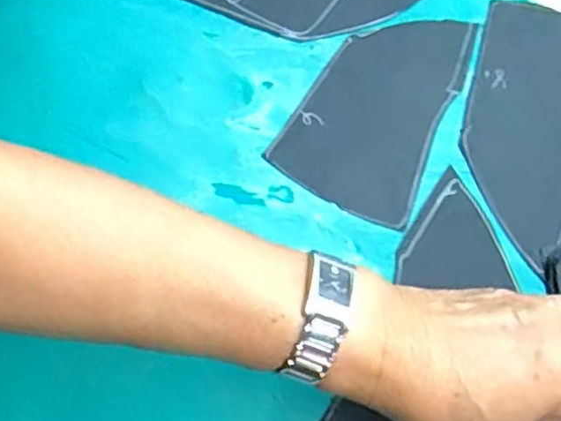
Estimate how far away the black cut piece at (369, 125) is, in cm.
41.5
